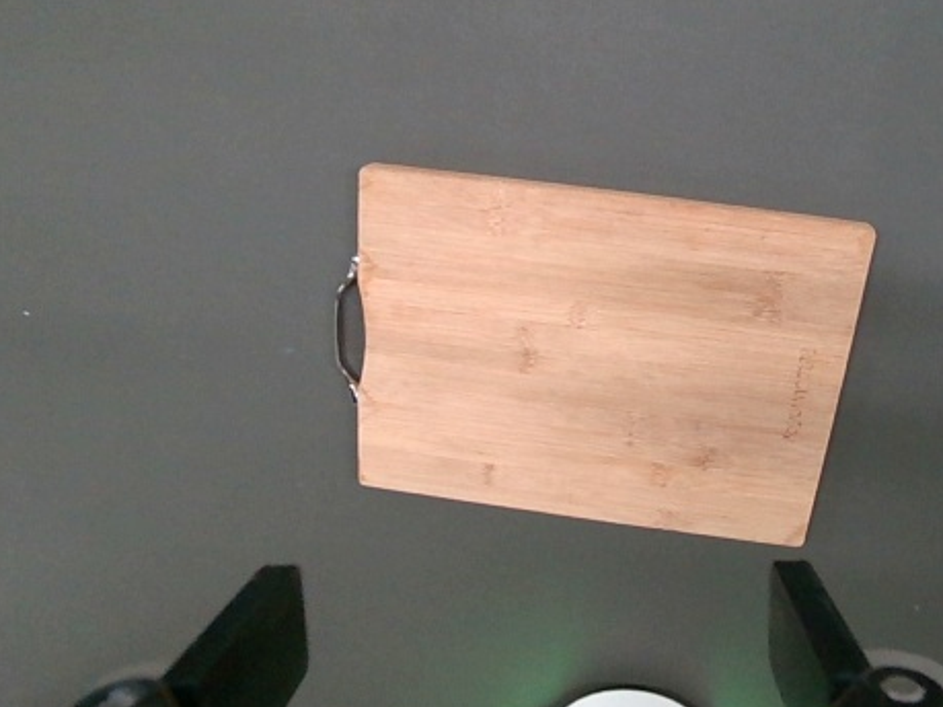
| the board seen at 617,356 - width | 327 mm |
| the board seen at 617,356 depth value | 539 mm |
